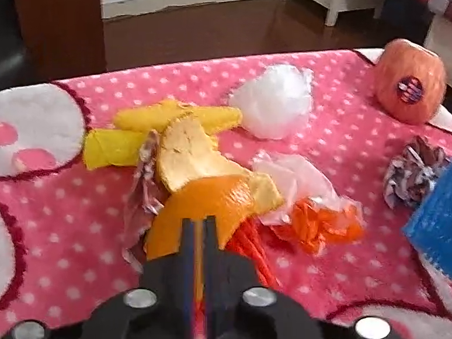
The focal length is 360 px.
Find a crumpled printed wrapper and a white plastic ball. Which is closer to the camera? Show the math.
Crumpled printed wrapper: pixel (413, 171), depth ≈ 23.1 cm
White plastic ball: pixel (276, 101), depth ≈ 25.7 cm
Depths: 23.1 < 25.7
Answer: crumpled printed wrapper
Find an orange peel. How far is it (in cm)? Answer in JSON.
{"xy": [203, 203], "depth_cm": 17.5}
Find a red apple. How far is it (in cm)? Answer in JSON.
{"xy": [413, 89], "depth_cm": 28.6}
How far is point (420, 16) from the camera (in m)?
1.649
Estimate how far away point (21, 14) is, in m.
0.627
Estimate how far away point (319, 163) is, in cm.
27.3
